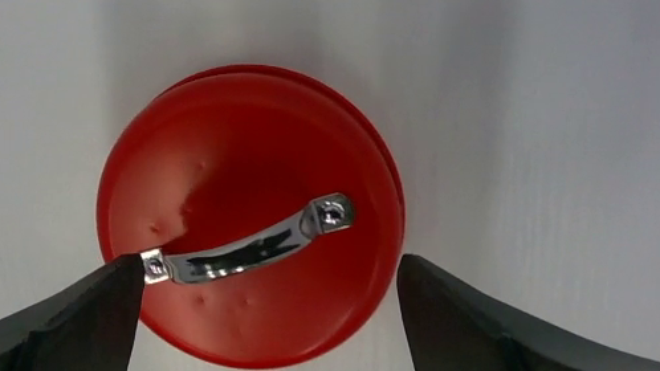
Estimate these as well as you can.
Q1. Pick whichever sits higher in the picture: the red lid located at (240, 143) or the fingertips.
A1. The red lid located at (240, 143) is higher in the picture.

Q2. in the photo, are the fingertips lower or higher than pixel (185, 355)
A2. The fingertips are higher in the photo.

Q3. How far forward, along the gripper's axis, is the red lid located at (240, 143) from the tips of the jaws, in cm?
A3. 3.6 cm ahead.

